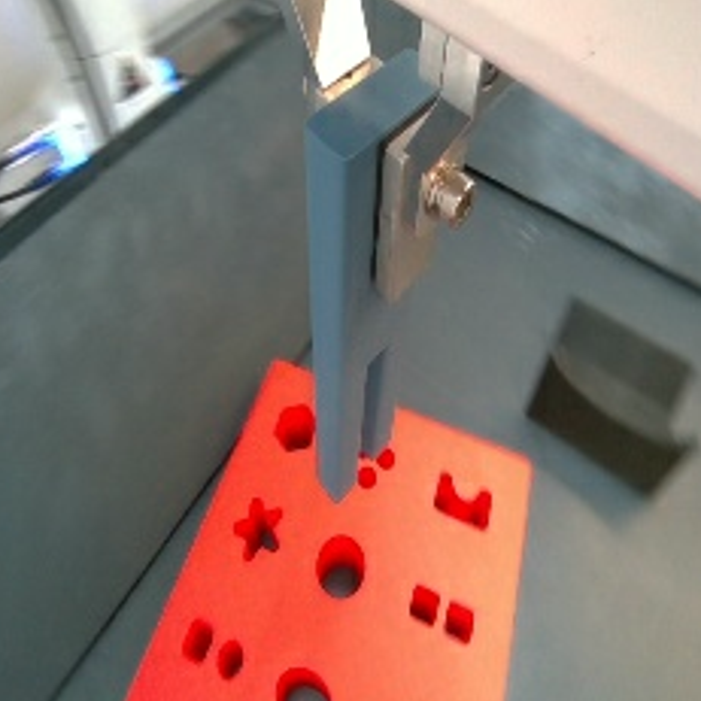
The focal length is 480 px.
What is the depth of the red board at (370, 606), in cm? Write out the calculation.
Real size: about 22.7 cm
Edge pixels: (198, 540), (507, 659)
Size in pixels = sqrt((507 - 198)^2 + (659 - 540)^2) = 331 px
Depth = focal length * real size / size in pixels = 480 * 22.7 / 331 = 32.9 cm
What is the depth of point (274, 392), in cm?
41.8
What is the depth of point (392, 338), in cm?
18.0
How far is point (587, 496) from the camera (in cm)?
42.1
